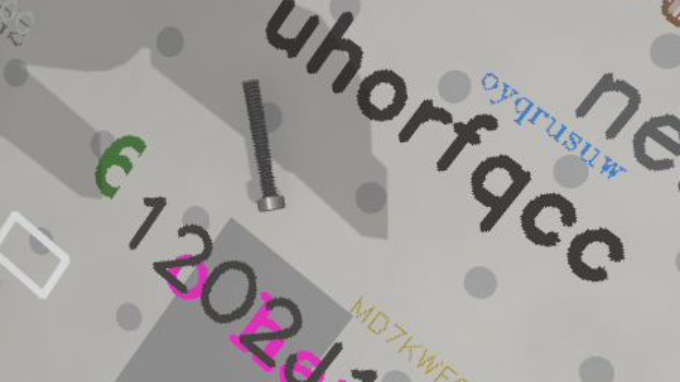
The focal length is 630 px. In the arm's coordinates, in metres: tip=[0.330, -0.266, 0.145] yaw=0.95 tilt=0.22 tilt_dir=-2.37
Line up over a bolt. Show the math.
Bolt: pixel (261, 147)
Where the gripper would land: (463, 352)
Offset right in the picture ≈ -0.067 m
Offset up in the picture ≈ 0.068 m
Picture right, in the arm's axes = (cos(yaw), sin(yaw)) = (cos(0.95), sin(0.95)) = (0.582, 0.813)
Picture up, in the arm's axes = (-sin(yaw), cos(yaw)) = (-0.813, 0.582)
Move = offset right · picture right + offset up · picture up = -0.067 · (0.582, 0.813) + 0.068 · (-0.813, 0.582) = (-0.094, -0.015) m
New position = tip + move = (0.330, -0.266) + (-0.094, -0.015) = (0.236, -0.281) m
Length of the move = √((-0.094)² + (-0.015)²) = 0.095 m
Already lined up (within 0.02 m)? 0.095 ≥ 0.02, so no
